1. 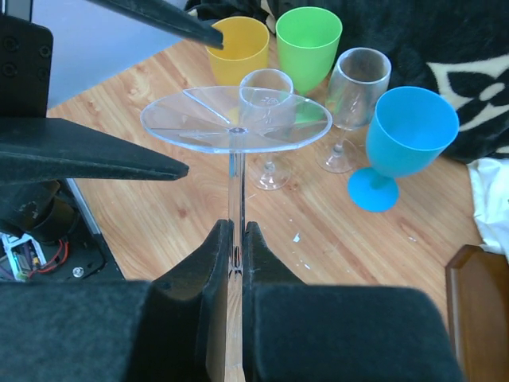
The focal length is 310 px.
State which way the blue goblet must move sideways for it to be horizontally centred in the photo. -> Left.
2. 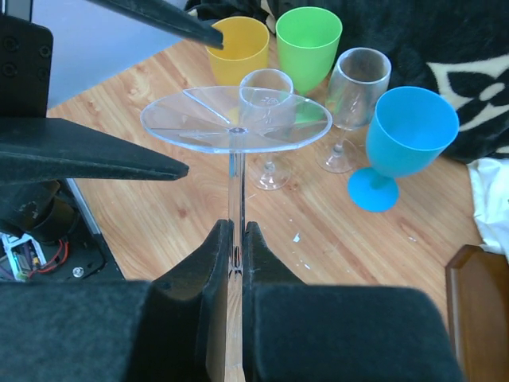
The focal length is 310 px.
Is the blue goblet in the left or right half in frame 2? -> Right.
